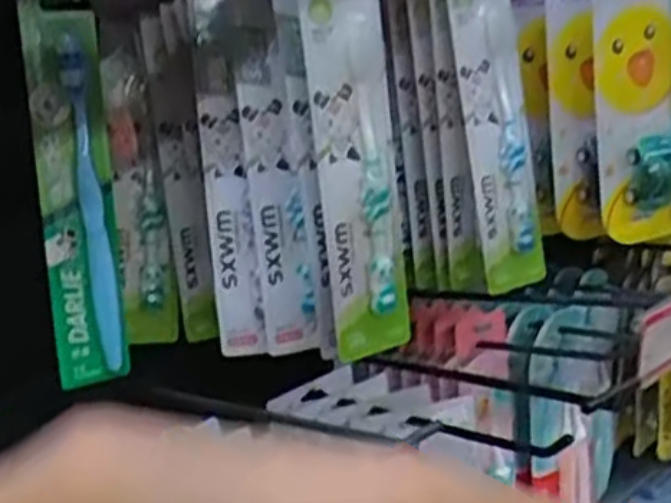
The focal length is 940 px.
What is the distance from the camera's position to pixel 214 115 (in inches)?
21.32

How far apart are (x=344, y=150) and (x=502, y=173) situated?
0.143 metres

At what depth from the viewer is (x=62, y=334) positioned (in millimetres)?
525

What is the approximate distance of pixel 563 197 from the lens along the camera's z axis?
65.6 centimetres

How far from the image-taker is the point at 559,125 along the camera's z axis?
0.642 metres

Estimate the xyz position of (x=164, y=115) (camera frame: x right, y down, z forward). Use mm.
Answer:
(-106, -85, 586)

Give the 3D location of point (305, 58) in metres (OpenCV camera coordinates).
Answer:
(-0.015, -0.096, 0.466)

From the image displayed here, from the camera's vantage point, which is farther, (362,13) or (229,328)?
(229,328)

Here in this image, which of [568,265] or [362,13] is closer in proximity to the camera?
[362,13]

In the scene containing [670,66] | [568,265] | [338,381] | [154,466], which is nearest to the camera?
[154,466]

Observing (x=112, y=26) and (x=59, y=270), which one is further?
(x=112, y=26)

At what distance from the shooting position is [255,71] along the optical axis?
513 mm

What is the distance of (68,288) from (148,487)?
317mm

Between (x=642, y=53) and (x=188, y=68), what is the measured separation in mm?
291

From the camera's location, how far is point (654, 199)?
0.617 metres

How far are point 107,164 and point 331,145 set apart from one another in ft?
0.441

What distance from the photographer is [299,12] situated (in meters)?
0.458

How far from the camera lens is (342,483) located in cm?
24.1

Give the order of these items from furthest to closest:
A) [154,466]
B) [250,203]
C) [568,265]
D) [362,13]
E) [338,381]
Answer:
[568,265] > [338,381] > [250,203] > [362,13] > [154,466]

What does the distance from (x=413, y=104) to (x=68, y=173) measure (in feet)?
0.738

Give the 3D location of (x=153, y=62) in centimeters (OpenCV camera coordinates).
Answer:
(-11.2, -11.6, 57.8)

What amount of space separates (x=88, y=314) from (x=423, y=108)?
9.61 inches

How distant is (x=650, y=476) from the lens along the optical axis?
966 mm
